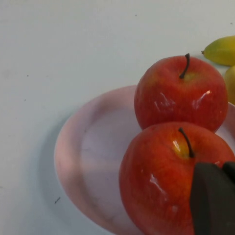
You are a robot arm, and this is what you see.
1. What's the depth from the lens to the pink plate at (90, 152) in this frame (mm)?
283 mm
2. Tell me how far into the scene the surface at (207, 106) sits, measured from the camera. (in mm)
228 mm
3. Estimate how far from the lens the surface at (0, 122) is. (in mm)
323 mm
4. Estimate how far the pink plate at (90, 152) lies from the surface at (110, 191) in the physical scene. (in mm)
49 mm
